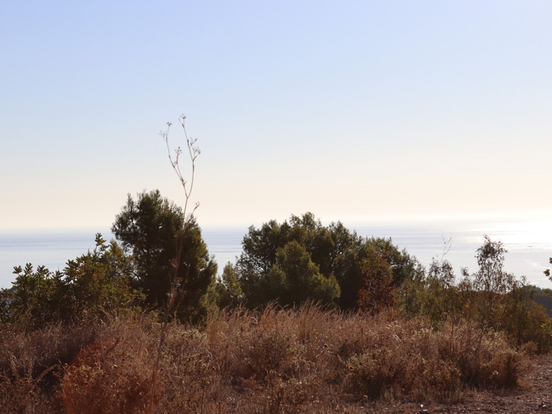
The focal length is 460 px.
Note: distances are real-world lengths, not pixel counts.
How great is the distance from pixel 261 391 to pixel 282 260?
24.8m

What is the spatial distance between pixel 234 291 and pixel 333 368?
27852mm

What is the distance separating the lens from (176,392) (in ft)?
14.7

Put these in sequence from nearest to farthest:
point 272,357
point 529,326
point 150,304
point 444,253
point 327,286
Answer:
point 272,357 < point 444,253 < point 150,304 < point 529,326 < point 327,286

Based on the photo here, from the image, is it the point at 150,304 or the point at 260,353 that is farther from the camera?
the point at 150,304

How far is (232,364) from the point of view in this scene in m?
6.80

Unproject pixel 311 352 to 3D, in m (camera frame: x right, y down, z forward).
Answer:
(0.57, 2.32, 7.38)

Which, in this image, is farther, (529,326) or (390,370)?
(529,326)

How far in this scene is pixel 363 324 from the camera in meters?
8.26

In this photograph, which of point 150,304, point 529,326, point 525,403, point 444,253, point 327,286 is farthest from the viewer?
point 327,286

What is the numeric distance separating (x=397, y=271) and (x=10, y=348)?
1252 inches

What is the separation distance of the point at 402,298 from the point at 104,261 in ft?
71.4

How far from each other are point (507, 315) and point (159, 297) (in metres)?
14.7

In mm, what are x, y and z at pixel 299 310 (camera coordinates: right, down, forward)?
(507, 2193, 9820)

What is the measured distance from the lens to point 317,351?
24.5 ft

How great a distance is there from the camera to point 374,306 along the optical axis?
17774 millimetres

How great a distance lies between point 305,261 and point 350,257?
5767mm

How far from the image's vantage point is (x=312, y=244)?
3526 cm

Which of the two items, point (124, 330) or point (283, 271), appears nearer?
point (124, 330)

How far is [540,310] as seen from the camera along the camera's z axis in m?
26.0

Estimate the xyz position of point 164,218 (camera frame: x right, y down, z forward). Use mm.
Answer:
(-5720, 579, 23513)

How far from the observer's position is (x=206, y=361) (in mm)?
6400

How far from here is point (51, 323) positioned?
21.7ft
